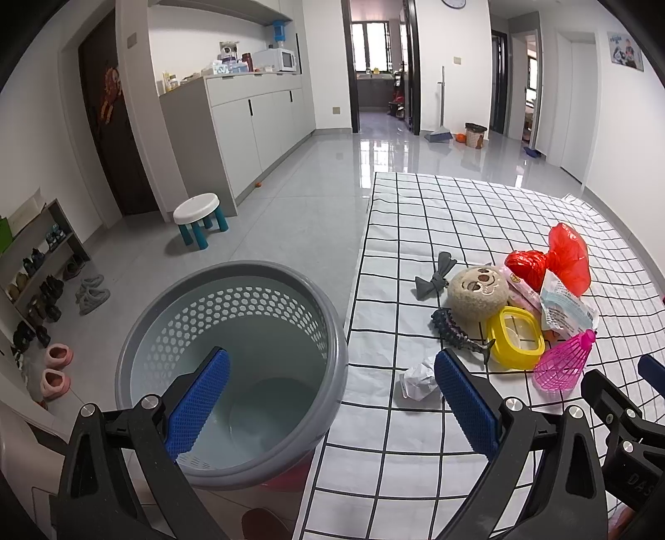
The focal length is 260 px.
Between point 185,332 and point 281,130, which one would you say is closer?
point 185,332

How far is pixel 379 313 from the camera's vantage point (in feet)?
0.86

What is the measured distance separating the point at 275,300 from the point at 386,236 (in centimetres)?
18.0

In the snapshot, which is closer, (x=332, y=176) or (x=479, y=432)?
(x=479, y=432)

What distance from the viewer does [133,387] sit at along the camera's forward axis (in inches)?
8.00

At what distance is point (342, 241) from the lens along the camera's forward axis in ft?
3.72

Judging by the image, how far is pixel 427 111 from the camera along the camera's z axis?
2375 millimetres

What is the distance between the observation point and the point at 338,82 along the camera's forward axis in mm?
2353

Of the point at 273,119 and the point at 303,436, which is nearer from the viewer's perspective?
the point at 303,436

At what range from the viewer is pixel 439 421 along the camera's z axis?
0.17 metres

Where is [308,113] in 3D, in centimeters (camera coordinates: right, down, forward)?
(-28.0, -185.4, 242.6)

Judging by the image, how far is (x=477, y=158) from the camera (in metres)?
2.06

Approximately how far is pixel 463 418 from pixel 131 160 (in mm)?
2313

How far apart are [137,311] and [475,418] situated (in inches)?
49.06

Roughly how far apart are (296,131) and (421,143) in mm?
1354

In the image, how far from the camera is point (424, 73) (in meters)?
2.03

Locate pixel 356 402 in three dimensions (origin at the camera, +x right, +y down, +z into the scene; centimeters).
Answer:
(2.0, 10.5, 19.5)
